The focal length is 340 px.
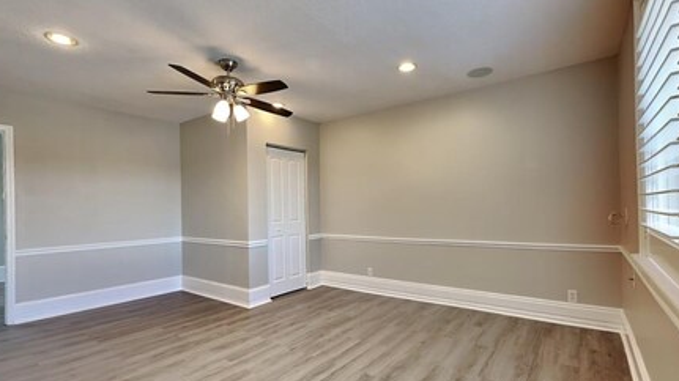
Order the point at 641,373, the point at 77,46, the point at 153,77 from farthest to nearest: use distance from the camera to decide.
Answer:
the point at 153,77 > the point at 77,46 > the point at 641,373

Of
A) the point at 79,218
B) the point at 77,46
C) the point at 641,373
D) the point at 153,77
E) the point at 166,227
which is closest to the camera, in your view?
the point at 641,373

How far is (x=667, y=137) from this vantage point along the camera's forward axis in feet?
5.26

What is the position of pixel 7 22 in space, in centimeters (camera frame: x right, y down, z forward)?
(-223, -110, 251)

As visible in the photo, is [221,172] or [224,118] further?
[221,172]

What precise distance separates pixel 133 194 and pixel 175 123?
3.87 ft

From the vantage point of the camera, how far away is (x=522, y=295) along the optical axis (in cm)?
337

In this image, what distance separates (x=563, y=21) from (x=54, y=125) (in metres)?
5.11

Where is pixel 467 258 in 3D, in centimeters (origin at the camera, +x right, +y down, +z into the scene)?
(149, 81, 377)

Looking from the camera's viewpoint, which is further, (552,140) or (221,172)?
(221,172)

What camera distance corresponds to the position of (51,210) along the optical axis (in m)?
4.03

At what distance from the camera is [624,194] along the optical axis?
2.62 m

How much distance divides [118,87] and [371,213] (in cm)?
316

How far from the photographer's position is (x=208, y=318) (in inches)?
144

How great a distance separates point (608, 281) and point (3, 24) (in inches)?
204

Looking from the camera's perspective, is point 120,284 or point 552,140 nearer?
point 552,140

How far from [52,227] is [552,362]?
205 inches

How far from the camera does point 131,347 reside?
2916mm

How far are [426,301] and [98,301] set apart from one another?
4049 mm

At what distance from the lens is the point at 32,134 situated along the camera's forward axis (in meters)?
3.93

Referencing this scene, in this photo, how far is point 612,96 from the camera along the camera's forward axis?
118 inches

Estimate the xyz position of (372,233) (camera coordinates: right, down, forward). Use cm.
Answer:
(48, 63, 461)

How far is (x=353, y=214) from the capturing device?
4.84 m
